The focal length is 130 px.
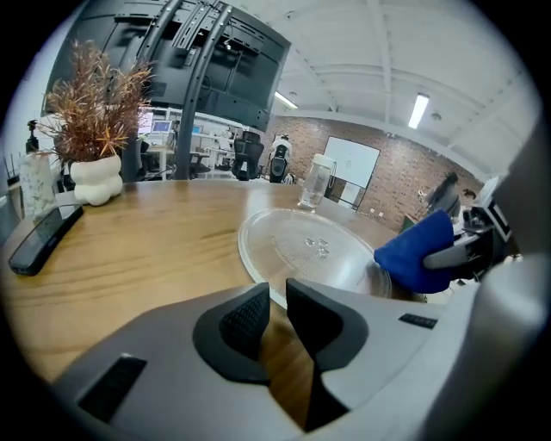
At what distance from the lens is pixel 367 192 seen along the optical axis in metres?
3.057

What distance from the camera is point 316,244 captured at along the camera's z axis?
211 millimetres

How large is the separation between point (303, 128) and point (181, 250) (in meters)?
4.663

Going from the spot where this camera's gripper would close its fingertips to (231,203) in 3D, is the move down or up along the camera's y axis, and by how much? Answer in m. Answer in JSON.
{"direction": "up", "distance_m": 0.089}

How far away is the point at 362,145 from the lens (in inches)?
91.70

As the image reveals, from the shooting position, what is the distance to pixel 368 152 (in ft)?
7.504

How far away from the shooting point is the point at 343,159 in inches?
103.21

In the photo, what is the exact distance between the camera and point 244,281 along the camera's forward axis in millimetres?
123

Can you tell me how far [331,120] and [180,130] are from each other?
14.070 feet

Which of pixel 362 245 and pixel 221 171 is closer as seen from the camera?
pixel 362 245

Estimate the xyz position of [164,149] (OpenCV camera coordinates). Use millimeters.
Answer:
(-1624, -1018, 1394)

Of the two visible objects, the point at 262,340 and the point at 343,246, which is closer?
the point at 262,340

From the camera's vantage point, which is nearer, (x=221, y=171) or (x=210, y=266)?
(x=210, y=266)

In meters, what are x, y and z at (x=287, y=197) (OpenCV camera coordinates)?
(0.039, -0.075, 0.436)

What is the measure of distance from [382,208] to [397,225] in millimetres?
627

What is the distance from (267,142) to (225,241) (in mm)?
4986

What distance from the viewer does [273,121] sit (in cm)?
408.5

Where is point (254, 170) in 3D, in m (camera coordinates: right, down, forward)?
(-0.381, -0.847, 2.159)

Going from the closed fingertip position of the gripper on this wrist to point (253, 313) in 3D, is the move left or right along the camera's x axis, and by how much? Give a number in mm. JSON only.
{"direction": "left", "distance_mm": 24}

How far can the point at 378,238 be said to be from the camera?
0.333 m

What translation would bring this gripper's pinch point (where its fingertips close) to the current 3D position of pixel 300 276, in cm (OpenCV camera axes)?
(2.0, 1.3, 3.2)

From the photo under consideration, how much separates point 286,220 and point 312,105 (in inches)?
182.40

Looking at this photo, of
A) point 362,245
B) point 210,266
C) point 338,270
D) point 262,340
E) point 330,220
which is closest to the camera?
point 262,340

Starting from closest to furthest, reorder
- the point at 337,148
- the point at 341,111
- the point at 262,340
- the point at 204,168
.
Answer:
the point at 262,340, the point at 204,168, the point at 337,148, the point at 341,111

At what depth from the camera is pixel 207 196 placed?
27.3 centimetres

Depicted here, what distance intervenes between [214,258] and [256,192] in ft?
0.952

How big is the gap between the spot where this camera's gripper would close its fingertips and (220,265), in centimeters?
7.2
